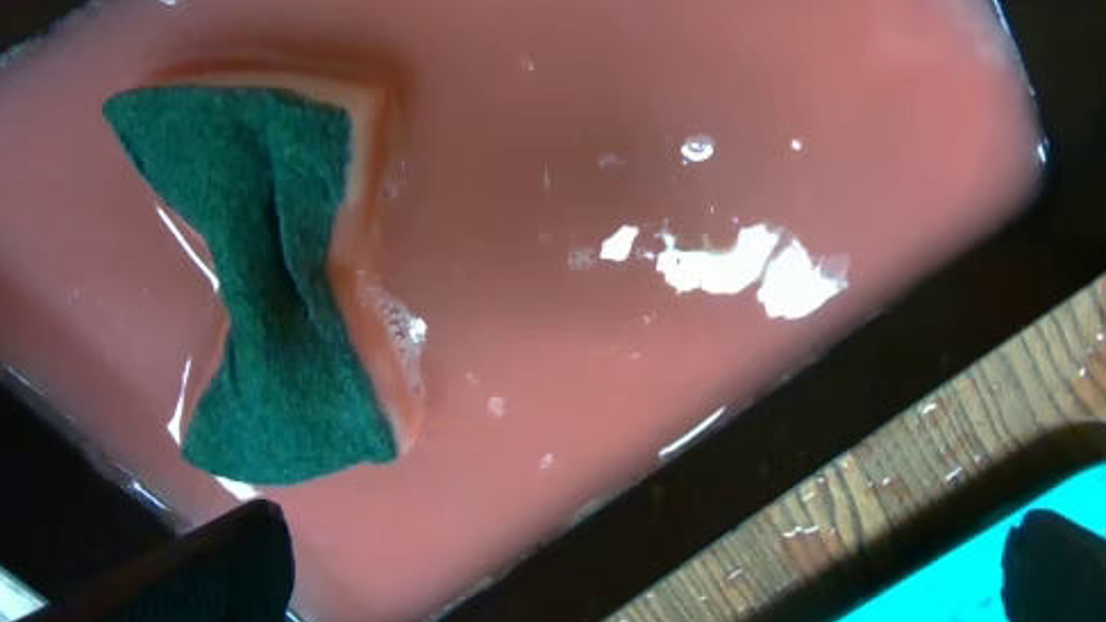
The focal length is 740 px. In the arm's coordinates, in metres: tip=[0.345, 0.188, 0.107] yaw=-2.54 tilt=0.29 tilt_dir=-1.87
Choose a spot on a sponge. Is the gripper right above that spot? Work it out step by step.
Sponge: pixel (235, 150)
Where the gripper would land: (554, 297)
Offset right in the image ≈ -0.061 m
Offset up in the image ≈ 0.044 m
Image right, in the arm's axes = (cos(yaw), sin(yaw)) = (cos(-2.54), sin(-2.54)) = (-0.824, -0.566)
Image up, in the arm's axes = (-sin(yaw), cos(yaw)) = (0.566, -0.824)
Move = offset right * image right + offset up * image up = -0.061 * (-0.824, -0.566) + 0.044 * (0.566, -0.824) = (0.075, -0.002) m
Goal = tip + move = (0.345, 0.188) + (0.075, -0.002) = (0.420, 0.186) m
Length of the move = sqrt(0.075^2 + (-0.002)^2) = 0.075 m
Lined up (within 0.02 m)? 0.075 >= 0.02, so no
